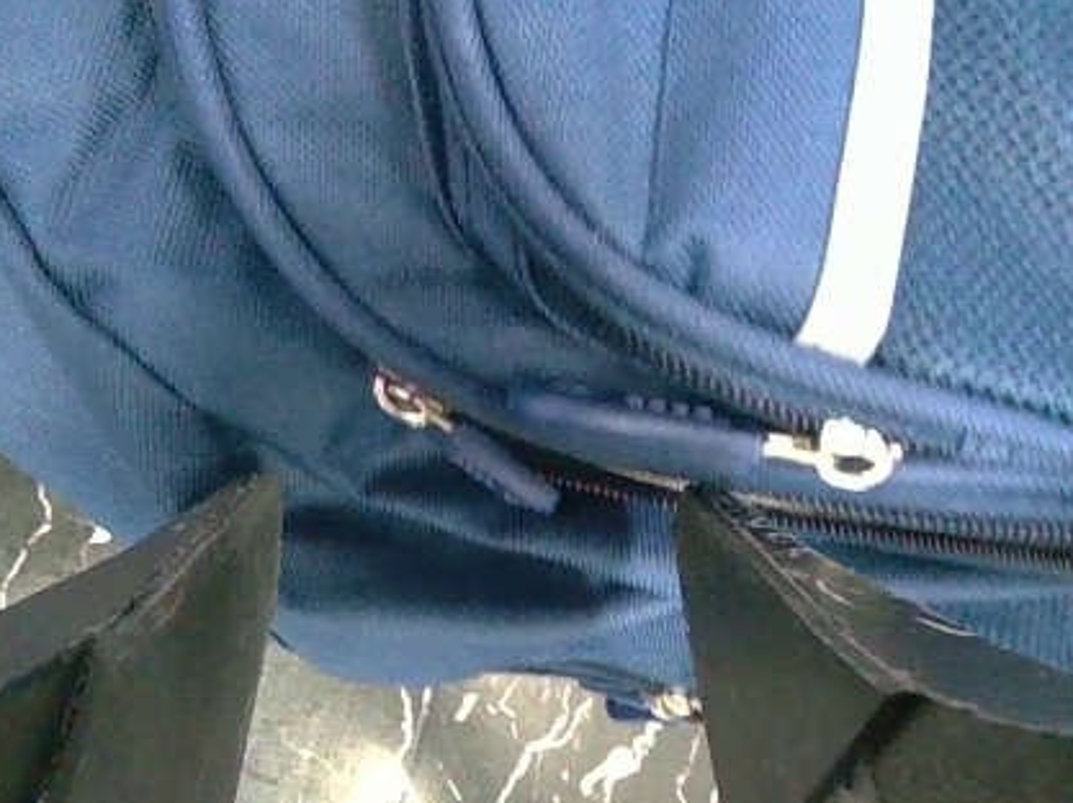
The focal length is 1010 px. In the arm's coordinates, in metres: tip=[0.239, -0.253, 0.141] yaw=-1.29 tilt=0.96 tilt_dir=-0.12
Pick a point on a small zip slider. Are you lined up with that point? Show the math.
Small zip slider: pixel (469, 446)
Where the gripper would land if lowered vertically: (465, 505)
Offset right in the picture ≈ -0.005 m
Offset up in the picture ≈ 0.010 m
Picture right, in the arm's axes = (cos(yaw), sin(yaw)) = (cos(-1.29), sin(-1.29)) = (0.277, -0.961)
Picture up, in the arm's axes = (-sin(yaw), cos(yaw)) = (0.961, 0.277)
Move = offset right × picture right + offset up × picture up = -0.005 × (0.277, -0.961) + 0.010 × (0.961, 0.277) = (0.008, 0.008) m
Goal = tip + move = (0.239, -0.253) + (0.008, 0.008) = (0.247, -0.245) m
Length of the move = √(0.008² + 0.008²) = 0.011 m
Lined up (within 0.02 m)? 0.011 < 0.02, so yes
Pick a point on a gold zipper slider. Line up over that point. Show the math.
Gold zipper slider: pixel (852, 456)
Where the gripper would land if lowered vertically: (465, 505)
Offset right in the picture ≈ 0.031 m
Offset up in the picture ≈ 0.011 m
Picture right, in the arm's axes = (cos(yaw), sin(yaw)) = (cos(-1.29), sin(-1.29)) = (0.277, -0.961)
Picture up, in the arm's axes = (-sin(yaw), cos(yaw)) = (0.961, 0.277)
Move = offset right × picture right + offset up × picture up = 0.031 × (0.277, -0.961) + 0.011 × (0.961, 0.277) = (0.019, -0.027) m
Goal = tip + move = (0.239, -0.253) + (0.019, -0.027) = (0.258, -0.280) m
Length of the move = √(0.019² + (-0.027)²) = 0.033 m
Lined up already (within 0.02 m)? 0.033 ≥ 0.02, so no
